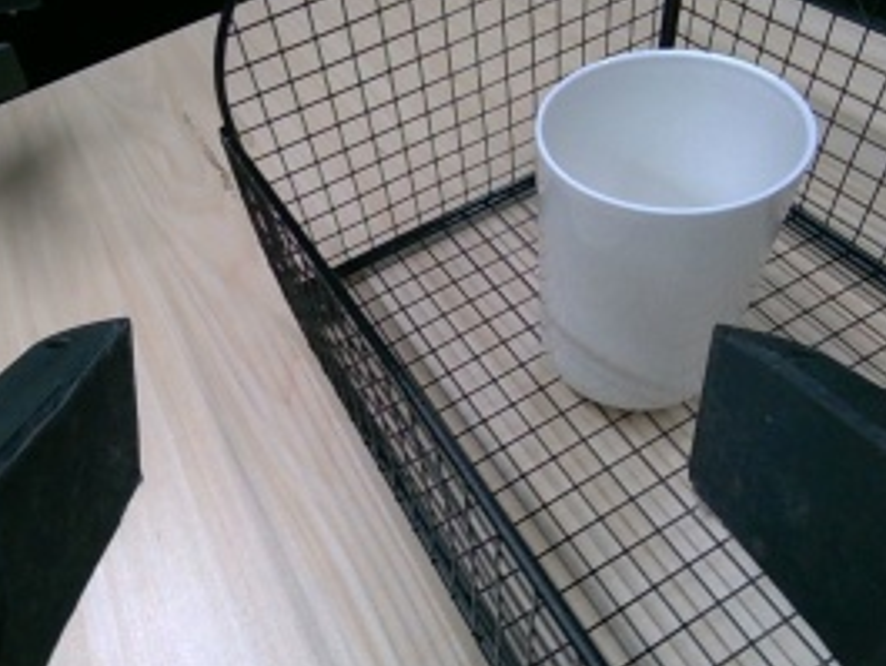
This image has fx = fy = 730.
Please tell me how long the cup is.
11.3 cm.

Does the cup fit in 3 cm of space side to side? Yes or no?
No.

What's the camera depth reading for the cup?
18.1 cm.

